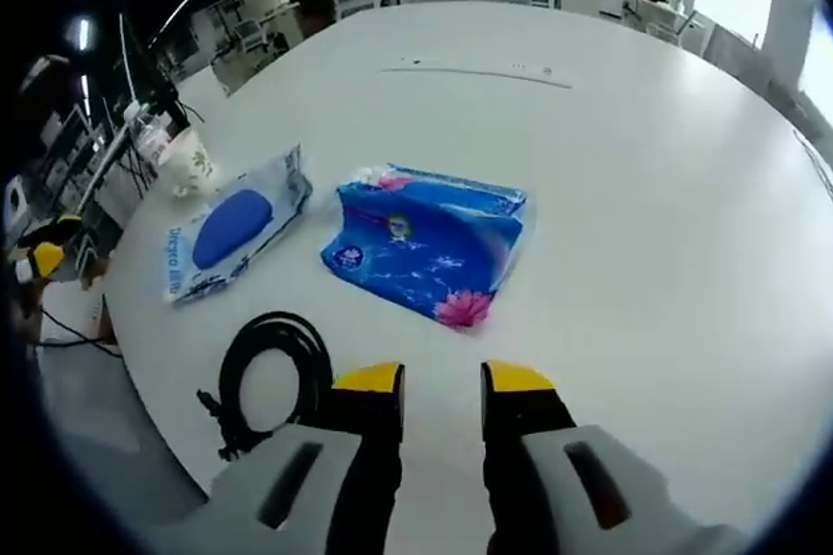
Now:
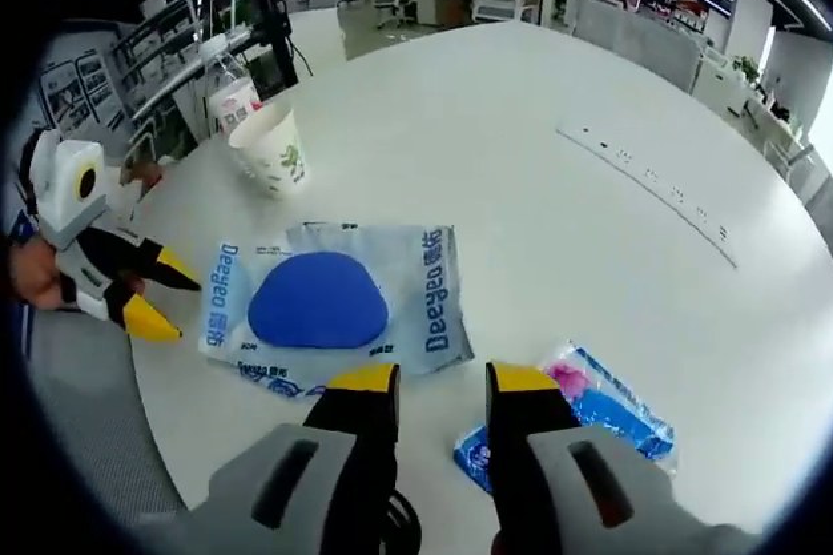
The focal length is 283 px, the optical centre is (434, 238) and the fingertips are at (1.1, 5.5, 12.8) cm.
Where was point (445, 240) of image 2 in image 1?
[295, 153]
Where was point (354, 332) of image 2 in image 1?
[254, 224]
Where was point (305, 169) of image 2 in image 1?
[212, 166]
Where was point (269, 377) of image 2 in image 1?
[209, 285]
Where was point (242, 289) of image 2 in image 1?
[186, 249]
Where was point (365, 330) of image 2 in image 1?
[259, 220]
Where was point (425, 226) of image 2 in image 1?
[285, 154]
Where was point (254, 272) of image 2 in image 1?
[192, 235]
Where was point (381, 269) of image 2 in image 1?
[263, 186]
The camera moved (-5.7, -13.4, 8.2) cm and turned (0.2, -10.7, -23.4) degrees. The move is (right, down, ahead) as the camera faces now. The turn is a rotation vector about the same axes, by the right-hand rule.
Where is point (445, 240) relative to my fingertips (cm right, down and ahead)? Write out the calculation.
Same point in image 1: (295, 153)
Lens distortion: too large to triangulate
Estimated depth ≈ 20.4 cm
Right of the camera = (x - centre x) * depth / focal length = (445 - 434) * 20.4 / 283 = 0.8 cm
Down from the camera = (y - centre y) * depth / focal length = (240 - 238) * 20.4 / 283 = 0.1 cm
From the fingertips = (right, down, depth) - fingertips = (0.8, 0.1, 20.4) - (1.1, 5.5, 12.8) = (-0.3, -5.4, 7.6) cm
If I closed now, would that point be between the fingertips? no
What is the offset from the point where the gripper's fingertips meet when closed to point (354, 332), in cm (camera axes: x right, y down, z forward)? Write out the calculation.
Same point in image 1: (254, 224)
Lens distortion: too large to triangulate
Estimated depth ≈ 17.5 cm
Right of the camera ≈ -5.3 cm
Down from the camera ≈ 6.2 cm
From the fingertips = (right, down, depth) - fingertips = (-5.3, 6.2, 17.5) - (1.1, 5.5, 12.8) = (-6.4, 0.7, 4.7) cm
If I closed now, would that point be between the fingertips? no
